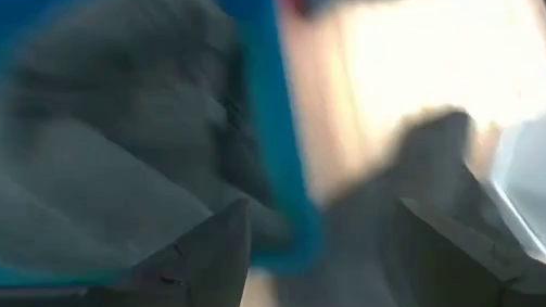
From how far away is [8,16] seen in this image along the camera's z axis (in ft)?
0.779

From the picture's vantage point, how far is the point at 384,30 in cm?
29.6

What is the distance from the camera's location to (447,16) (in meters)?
0.308

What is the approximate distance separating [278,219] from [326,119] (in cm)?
9.4

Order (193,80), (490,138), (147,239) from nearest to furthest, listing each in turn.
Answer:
(147,239) < (193,80) < (490,138)

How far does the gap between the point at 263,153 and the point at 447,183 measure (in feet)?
0.468

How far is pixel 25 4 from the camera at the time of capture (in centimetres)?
23.0

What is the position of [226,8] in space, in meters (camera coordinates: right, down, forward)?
(-0.033, -0.103, 0.250)

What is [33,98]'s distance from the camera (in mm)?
183

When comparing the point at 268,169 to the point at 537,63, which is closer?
the point at 268,169

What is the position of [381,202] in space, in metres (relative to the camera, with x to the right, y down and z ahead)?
(0.078, 0.035, 0.248)

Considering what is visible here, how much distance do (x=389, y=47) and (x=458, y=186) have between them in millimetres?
127

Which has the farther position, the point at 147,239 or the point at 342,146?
the point at 342,146

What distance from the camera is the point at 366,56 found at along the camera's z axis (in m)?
0.286

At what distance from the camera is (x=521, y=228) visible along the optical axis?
25.7 cm

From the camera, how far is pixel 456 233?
0.077 m

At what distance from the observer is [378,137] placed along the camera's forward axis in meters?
0.266

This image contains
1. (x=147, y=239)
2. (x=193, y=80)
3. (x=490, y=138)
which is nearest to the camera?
(x=147, y=239)

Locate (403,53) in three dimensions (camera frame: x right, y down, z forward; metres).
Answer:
(0.111, -0.085, 0.291)

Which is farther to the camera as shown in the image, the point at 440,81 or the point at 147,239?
the point at 440,81

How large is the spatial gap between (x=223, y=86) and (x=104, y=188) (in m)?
0.095

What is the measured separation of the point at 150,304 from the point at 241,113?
0.654 feet

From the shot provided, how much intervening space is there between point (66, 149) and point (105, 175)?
0.077 ft
